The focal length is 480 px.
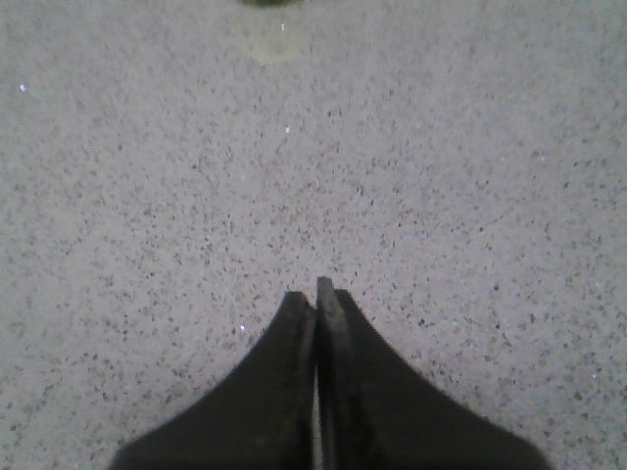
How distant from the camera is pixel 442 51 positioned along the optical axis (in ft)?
1.081

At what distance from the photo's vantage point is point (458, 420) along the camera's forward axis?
0.213ft

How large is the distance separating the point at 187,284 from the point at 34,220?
3.95 inches

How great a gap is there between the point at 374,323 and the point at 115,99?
225mm

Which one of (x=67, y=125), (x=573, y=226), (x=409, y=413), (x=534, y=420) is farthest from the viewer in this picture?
(x=67, y=125)

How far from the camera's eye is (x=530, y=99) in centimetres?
29.8

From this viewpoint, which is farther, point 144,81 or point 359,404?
point 144,81

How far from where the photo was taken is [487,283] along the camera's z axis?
23.2cm

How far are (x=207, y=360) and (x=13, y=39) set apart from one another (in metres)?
0.305

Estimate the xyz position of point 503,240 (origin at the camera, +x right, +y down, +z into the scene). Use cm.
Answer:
(9.6, 1.4, 24.4)

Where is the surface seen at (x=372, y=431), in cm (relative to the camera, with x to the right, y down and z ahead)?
(0.7, 2.8, 6.2)

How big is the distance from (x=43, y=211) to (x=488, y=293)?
0.241 metres

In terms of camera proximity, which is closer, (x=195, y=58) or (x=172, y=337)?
(x=172, y=337)

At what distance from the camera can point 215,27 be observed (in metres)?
0.360

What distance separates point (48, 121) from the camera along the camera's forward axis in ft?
1.020

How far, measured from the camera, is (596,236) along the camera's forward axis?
0.791 ft

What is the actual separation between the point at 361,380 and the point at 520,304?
17.5 centimetres

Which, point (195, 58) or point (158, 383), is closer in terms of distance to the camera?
point (158, 383)

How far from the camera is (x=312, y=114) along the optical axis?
302 millimetres

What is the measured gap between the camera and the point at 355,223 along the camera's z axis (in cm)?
25.4

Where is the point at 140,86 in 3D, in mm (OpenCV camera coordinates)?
(-117, -85, 326)

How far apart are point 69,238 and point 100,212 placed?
0.81 inches

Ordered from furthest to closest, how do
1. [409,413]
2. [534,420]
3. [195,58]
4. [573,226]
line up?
[195,58]
[573,226]
[534,420]
[409,413]
